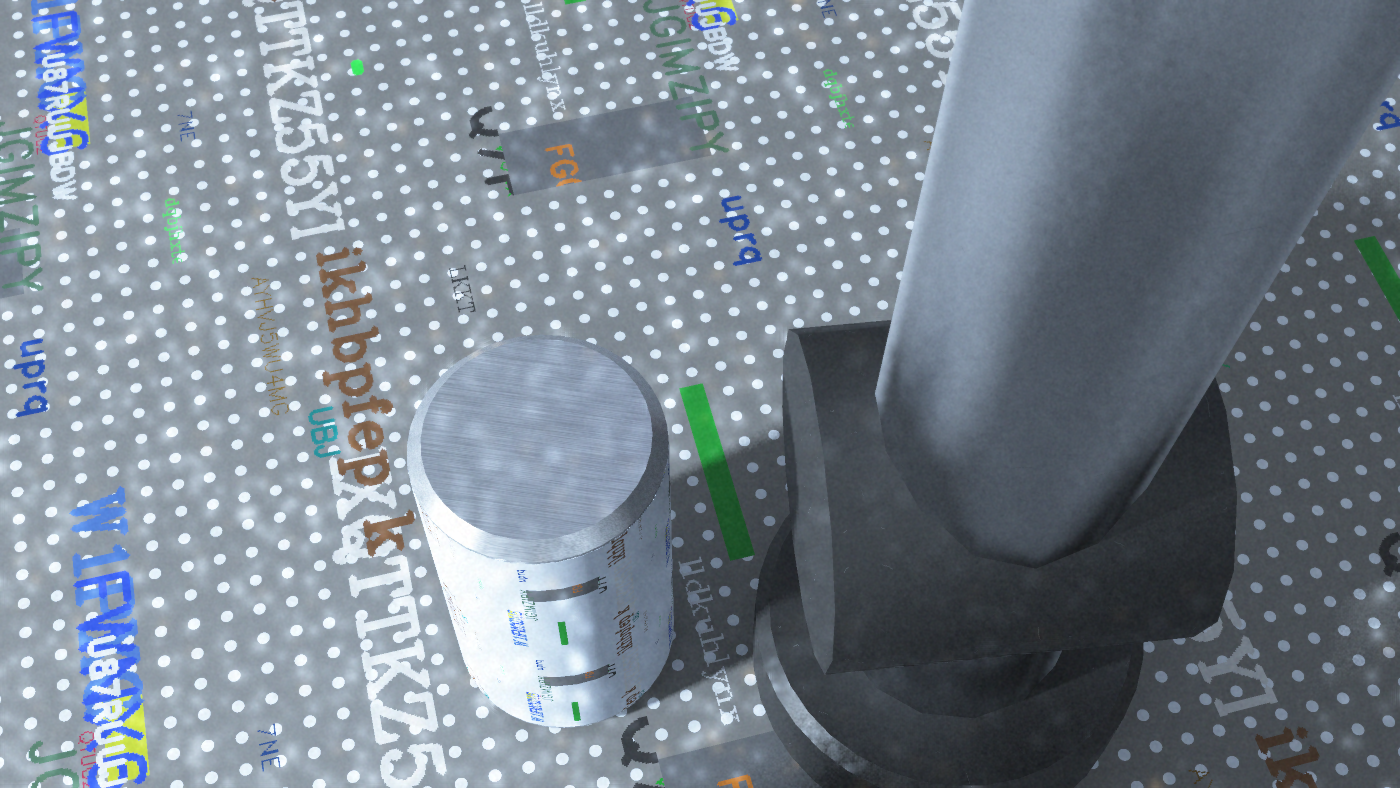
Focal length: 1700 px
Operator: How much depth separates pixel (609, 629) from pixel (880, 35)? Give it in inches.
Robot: approximately 8 in
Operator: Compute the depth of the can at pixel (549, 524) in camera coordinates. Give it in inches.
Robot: approximately 16 in
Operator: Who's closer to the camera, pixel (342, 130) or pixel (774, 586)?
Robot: pixel (774, 586)
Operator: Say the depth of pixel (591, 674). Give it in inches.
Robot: approximately 19 in
